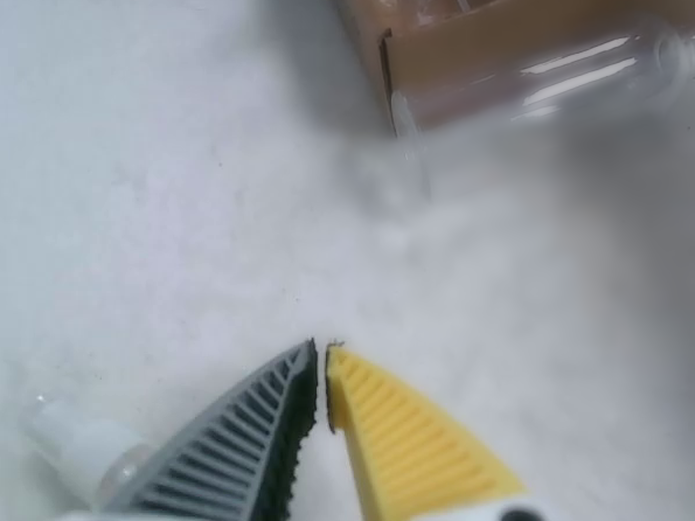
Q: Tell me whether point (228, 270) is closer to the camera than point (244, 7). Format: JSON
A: {"answer": true}
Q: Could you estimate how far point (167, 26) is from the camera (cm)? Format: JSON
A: {"answer_cm": 28}
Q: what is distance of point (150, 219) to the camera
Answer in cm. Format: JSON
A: {"answer_cm": 22}
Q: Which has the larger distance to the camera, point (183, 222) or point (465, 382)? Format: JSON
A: {"answer": "point (183, 222)"}
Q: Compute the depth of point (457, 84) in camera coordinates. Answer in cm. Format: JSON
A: {"answer_cm": 20}
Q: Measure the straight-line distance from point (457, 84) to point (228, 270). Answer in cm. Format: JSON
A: {"answer_cm": 11}
